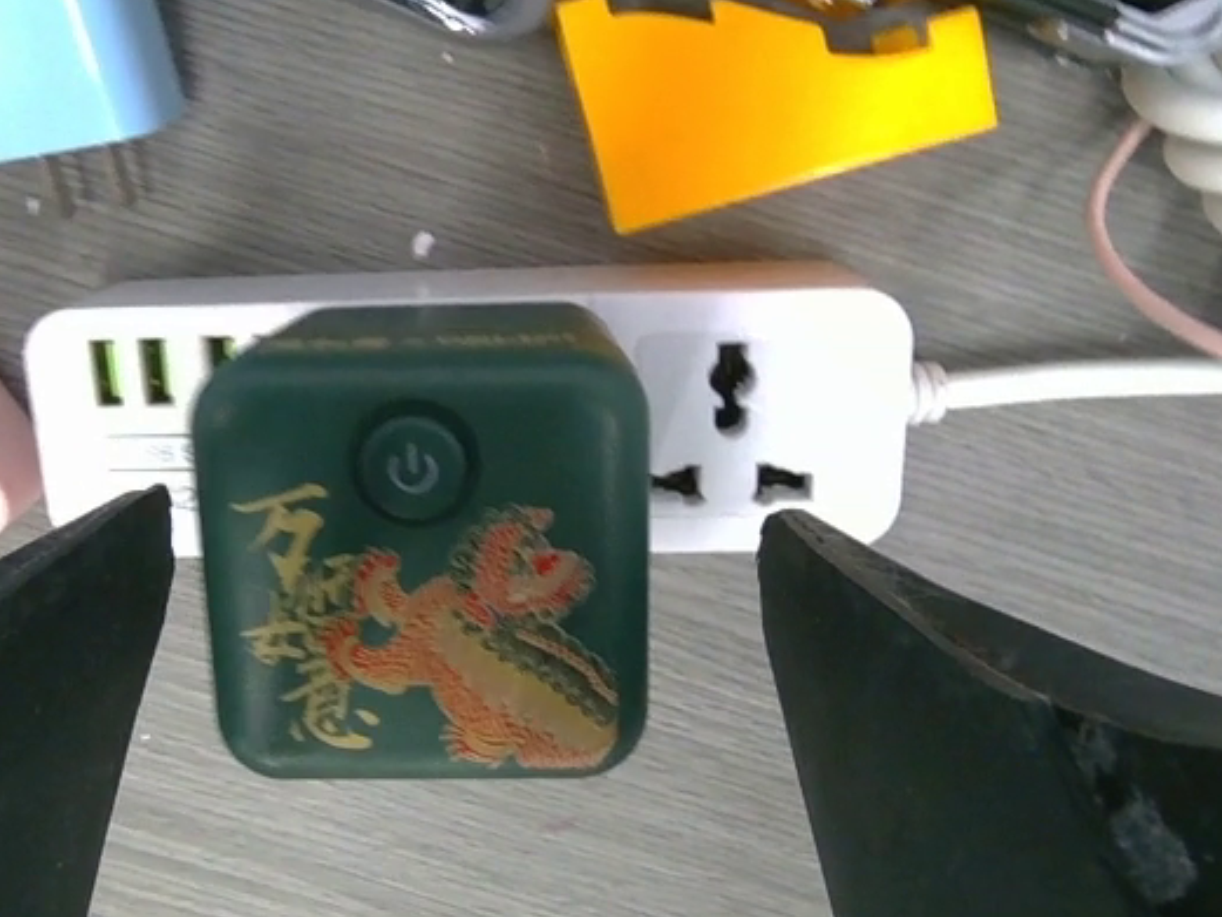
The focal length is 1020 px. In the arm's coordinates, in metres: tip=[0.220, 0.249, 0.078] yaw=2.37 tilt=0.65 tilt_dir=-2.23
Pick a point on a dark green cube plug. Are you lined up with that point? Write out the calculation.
Dark green cube plug: pixel (416, 435)
Where the gripper would land if it went straight down: (460, 523)
Error right in the picture ≈ -0.003 m
Error up in the picture ≈ 0.020 m
Picture right, in the arm's axes = (cos(yaw), sin(yaw)) = (cos(2.37), sin(2.37)) = (-0.717, 0.697)
Picture up, in the arm's axes = (-sin(yaw), cos(yaw)) = (-0.697, -0.717)
Move = error right · picture right + error up · picture up = -0.003 · (-0.717, 0.697) + 0.020 · (-0.697, -0.717) = (-0.012, -0.016) m
Target = tip + move = (0.220, 0.249) + (-0.012, -0.016) = (0.208, 0.233) m
Distance to move = √((-0.012)² + (-0.016)²) = 0.02000 m
Lined up (within 0.02 m)? 0.02000 ≥ 0.02, so no
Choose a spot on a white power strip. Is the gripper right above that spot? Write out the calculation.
White power strip: pixel (784, 322)
Where the gripper would land if it went straight down: (460, 523)
Error right in the picture ≈ 0.053 m
Error up in the picture ≈ 0.025 m
Picture right, in the arm's axes = (cos(yaw), sin(yaw)) = (cos(2.37), sin(2.37)) = (-0.717, 0.697)
Picture up, in the arm's axes = (-sin(yaw), cos(yaw)) = (-0.697, -0.717)
Move = error right · picture right + error up · picture up = 0.053 · (-0.717, 0.697) + 0.025 · (-0.697, -0.717) = (-0.055, 0.019) m
Target = tip + move = (0.220, 0.249) + (-0.055, 0.019) = (0.165, 0.268) m
Distance to move = √((-0.055)² + 0.019²) = 0.058 m
Lined up (within 0.02 m)? 0.058 ≥ 0.02, so no
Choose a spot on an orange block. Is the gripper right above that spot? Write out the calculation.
Orange block: pixel (735, 113)
Where the gripper would land if it went straight down: (460, 523)
Error right in the picture ≈ 0.042 m
Error up in the picture ≈ 0.059 m
Picture right, in the arm's axes = (cos(yaw), sin(yaw)) = (cos(2.37), sin(2.37)) = (-0.717, 0.697)
Picture up, in the arm's axes = (-sin(yaw), cos(yaw)) = (-0.697, -0.717)
Move = error right · picture right + error up · picture up = 0.042 · (-0.717, 0.697) + 0.059 · (-0.697, -0.717) = (-0.071, -0.013) m
Target = tip + move = (0.220, 0.249) + (-0.071, -0.013) = (0.149, 0.236) m
Distance to move = √((-0.071)² + (-0.013)²) = 0.072 m
Lined up (within 0.02 m)? 0.072 ≥ 0.02, so no
